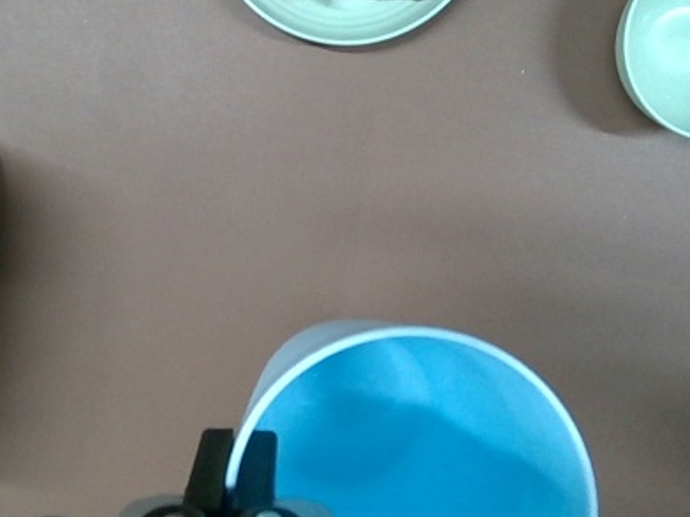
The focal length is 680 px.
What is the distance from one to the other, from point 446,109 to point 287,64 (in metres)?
0.122

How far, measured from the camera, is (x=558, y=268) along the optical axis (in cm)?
53.9

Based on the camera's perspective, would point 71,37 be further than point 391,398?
Yes

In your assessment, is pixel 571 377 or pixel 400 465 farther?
pixel 571 377

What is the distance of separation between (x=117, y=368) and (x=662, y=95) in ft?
1.489

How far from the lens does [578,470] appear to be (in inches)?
6.07

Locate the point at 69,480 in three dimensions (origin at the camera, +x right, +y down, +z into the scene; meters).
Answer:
(-0.229, 0.185, 0.551)

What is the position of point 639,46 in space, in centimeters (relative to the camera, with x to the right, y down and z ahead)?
(20.5, -14.9, 49.1)

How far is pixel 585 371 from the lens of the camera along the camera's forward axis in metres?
0.557

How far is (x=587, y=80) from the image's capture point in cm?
51.1

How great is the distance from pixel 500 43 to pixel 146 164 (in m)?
0.276

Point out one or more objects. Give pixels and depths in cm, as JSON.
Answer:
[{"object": "sky-blue cup", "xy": [433, 459], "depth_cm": 20.6}]

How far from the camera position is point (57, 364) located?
0.531 meters

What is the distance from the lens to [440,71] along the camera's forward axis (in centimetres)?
50.3

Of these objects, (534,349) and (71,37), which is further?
(534,349)

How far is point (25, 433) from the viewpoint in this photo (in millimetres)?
541

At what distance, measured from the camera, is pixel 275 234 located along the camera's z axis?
0.520 meters

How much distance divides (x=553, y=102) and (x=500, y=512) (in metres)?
0.397
